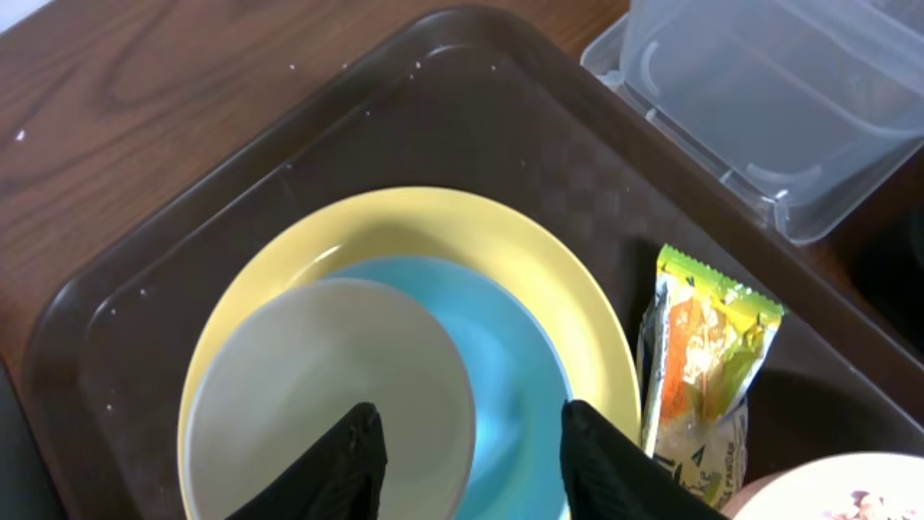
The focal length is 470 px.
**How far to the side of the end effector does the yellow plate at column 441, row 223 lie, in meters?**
0.011 meters left.

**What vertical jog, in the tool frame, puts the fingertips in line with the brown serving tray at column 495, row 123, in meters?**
0.030 meters up.

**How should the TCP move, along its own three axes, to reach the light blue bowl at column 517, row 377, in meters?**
0.020 meters right, 0.041 meters down, 0.064 meters forward.

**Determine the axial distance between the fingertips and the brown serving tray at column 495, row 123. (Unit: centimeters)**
17.5 centimeters.

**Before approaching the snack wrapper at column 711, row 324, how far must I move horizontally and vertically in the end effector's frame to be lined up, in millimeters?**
99 millimeters right, 33 millimeters down.

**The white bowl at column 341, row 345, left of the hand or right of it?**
Left.

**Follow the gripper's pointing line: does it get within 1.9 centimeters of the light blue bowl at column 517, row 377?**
No.

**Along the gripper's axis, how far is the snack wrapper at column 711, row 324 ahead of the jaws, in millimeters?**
86 millimeters.

